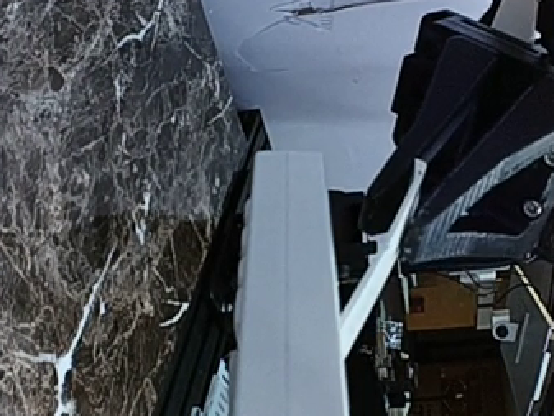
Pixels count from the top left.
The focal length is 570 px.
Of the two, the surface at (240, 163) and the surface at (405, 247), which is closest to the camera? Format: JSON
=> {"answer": "surface at (405, 247)"}
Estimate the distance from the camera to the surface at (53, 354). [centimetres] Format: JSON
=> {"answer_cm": 31.1}
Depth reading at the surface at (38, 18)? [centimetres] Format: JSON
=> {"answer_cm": 31.7}
